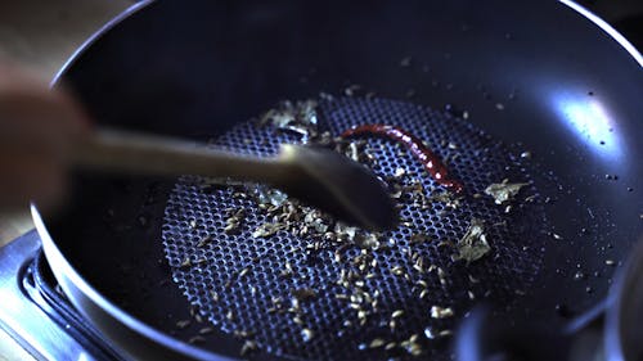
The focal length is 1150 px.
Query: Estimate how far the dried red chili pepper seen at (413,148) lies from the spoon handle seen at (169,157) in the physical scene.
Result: Looks like 0.186 m.
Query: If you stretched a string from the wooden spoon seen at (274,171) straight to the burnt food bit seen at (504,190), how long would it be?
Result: Somewhere around 0.146 m.
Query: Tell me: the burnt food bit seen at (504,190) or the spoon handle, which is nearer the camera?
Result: I'd say the spoon handle.
